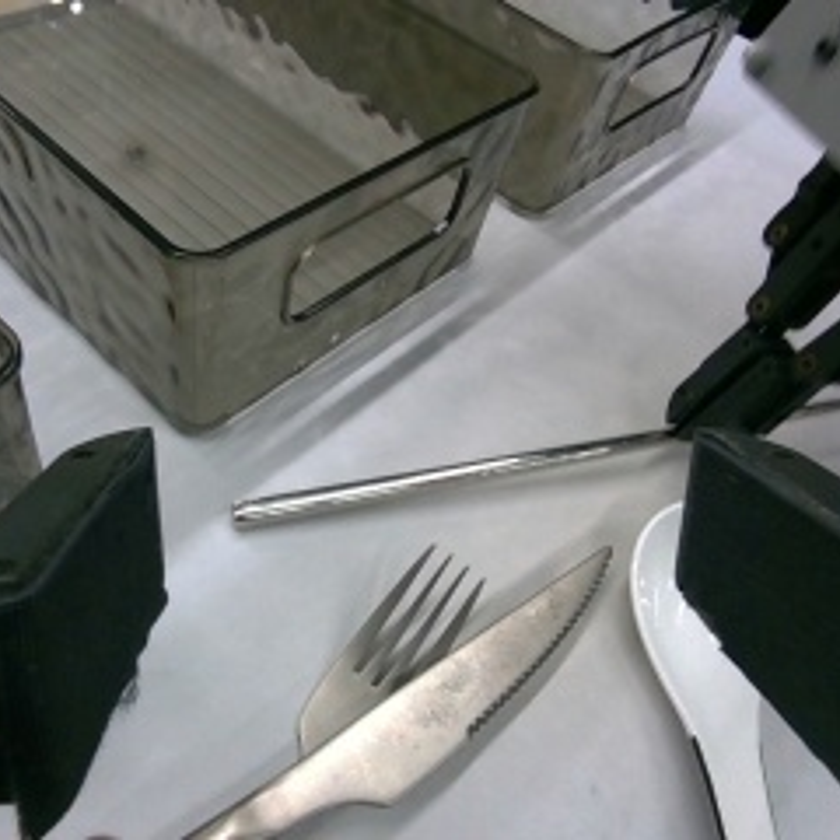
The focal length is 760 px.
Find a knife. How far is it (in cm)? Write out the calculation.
Pixel: (414, 729)
Opposite edges: (398, 693), (444, 759)
Apparent size = sqrt((444 - 398)**2 + (759 - 693)**2) = 80 px
True size ~ 1.8 cm
Depth = focal length * true size / apparent size = 760 * 1.8 / 80 = 17.1 cm
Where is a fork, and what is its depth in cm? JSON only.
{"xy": [372, 670], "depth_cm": 20.3}
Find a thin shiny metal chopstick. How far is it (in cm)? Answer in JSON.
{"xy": [260, 512], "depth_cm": 22.6}
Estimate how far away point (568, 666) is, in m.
0.21
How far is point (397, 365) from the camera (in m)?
0.27
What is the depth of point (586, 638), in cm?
22.0
